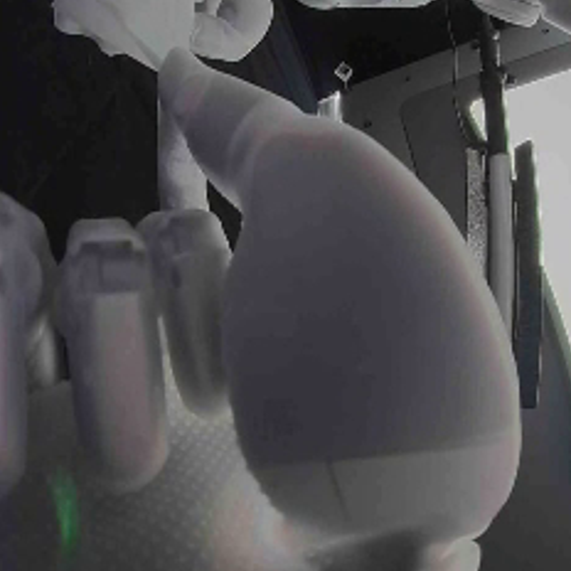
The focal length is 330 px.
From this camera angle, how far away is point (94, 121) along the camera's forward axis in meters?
0.65

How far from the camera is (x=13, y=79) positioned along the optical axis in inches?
17.29

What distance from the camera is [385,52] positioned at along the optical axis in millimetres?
2717

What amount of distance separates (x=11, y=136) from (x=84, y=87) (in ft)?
0.77

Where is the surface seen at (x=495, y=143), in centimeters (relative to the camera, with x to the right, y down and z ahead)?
(40.1, -18.9, 53.3)

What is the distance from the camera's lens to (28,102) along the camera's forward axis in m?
0.48

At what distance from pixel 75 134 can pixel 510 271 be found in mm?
884

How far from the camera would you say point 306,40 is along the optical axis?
269.0 centimetres

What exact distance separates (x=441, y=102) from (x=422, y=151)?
470mm

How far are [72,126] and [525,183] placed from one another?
0.91 metres

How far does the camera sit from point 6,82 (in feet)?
1.39

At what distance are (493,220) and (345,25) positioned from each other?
8.935 ft

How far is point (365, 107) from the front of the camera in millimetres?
2698

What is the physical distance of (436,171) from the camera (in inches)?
80.52

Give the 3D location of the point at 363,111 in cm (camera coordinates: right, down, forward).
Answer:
(70.6, -118.3, 268.4)

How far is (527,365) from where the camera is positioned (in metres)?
0.47

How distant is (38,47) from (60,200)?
275mm

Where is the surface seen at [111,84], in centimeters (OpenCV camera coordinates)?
(-44.4, -39.8, 69.7)
